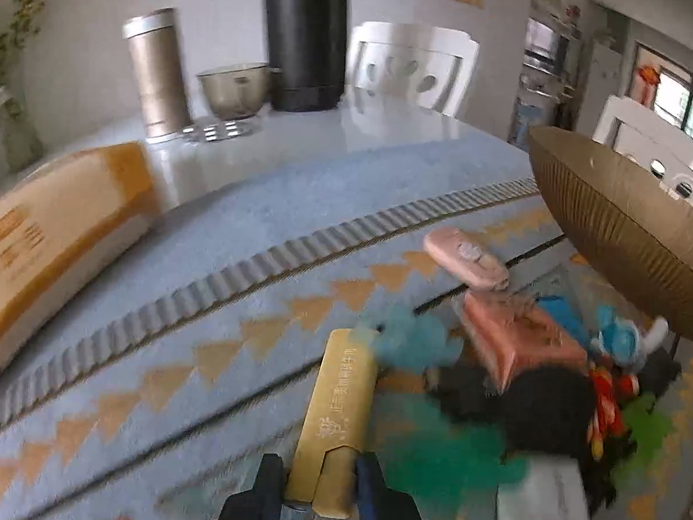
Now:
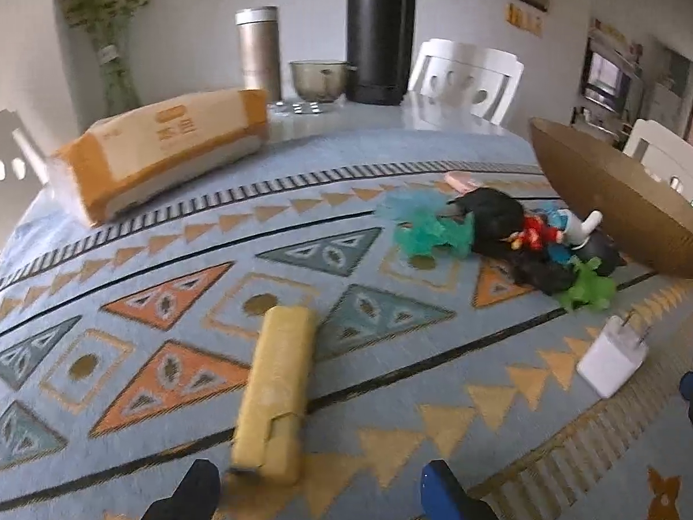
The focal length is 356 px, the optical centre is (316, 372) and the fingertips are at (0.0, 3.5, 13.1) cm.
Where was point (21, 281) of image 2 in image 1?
out of view
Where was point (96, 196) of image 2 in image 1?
out of view
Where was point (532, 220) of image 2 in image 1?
[599, 378]
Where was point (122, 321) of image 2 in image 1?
out of view
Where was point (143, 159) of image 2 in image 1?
out of view
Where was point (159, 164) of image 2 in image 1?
[9, 309]
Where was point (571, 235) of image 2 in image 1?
[637, 367]
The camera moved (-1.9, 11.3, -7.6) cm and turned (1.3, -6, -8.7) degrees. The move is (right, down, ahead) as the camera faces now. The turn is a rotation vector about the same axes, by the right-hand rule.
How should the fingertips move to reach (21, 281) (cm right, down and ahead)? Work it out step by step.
Same point in image 1: out of view, so can't triangulate
Depth ≈ 20.4 cm
Right of the camera ≈ -23.6 cm
Down from the camera ≈ -7.3 cm
From the fingertips = (right, down, depth) - fingertips = (-23.6, -7.3, 20.4) - (0.0, 3.5, 13.1) = (-23.6, -10.8, 7.3) cm
Between the fingers? no
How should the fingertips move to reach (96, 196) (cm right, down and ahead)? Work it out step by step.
Same point in image 1: out of view, so can't triangulate
Depth ≈ 20.7 cm
Right of the camera ≈ -16.6 cm
Down from the camera ≈ -13.3 cm
From the fingertips = (right, down, depth) - fingertips = (-16.6, -13.3, 20.7) - (0.0, 3.5, 13.1) = (-16.6, -16.8, 7.6) cm
Between the fingers? no
